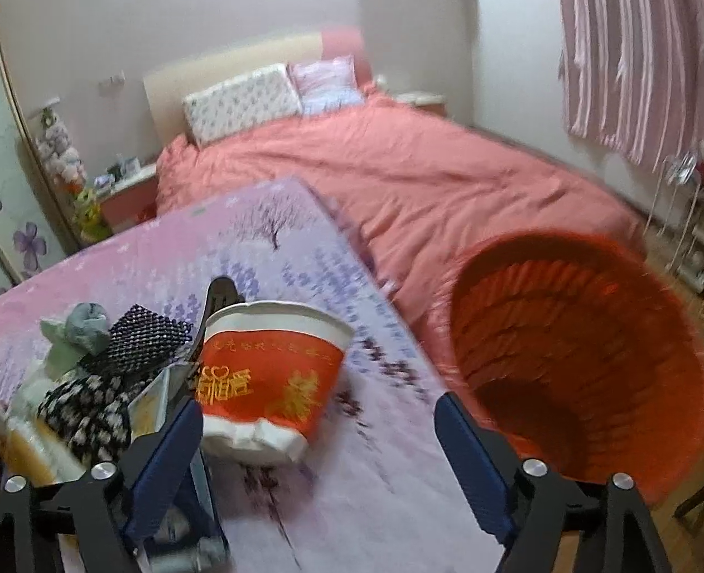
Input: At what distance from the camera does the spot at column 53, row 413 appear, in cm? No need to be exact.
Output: The camera is 13 centimetres from the spot at column 53, row 413.
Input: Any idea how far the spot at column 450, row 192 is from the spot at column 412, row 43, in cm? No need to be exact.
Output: Just about 198 centimetres.
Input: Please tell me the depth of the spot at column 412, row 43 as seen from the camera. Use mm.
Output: It's roughly 2104 millimetres from the lens.
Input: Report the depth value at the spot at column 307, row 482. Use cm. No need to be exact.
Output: About 15 centimetres.
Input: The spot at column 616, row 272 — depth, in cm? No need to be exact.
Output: 28 centimetres from the camera.
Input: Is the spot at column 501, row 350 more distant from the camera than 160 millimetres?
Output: yes
